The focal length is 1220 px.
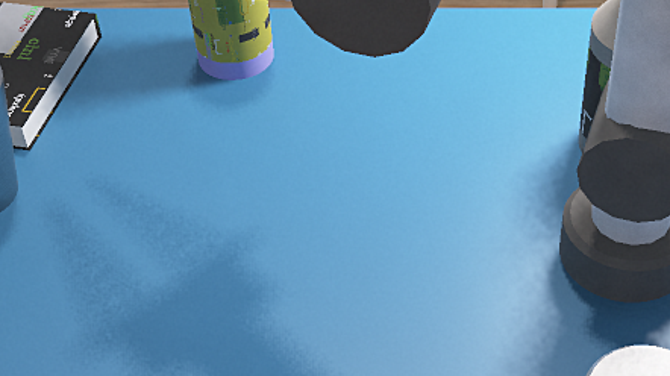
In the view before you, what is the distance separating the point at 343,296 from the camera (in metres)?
0.71

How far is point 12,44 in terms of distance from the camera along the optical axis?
0.87 meters

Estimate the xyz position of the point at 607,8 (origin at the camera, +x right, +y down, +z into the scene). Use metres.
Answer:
(0.163, -0.108, 0.725)

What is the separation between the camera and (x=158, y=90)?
2.821 ft

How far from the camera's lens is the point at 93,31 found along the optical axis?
0.90m

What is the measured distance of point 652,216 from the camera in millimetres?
650

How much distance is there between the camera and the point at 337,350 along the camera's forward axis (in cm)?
68.7

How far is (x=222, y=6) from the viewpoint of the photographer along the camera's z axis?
2.690 feet

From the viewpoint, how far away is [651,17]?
0.58 meters

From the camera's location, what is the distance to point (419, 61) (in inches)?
34.18
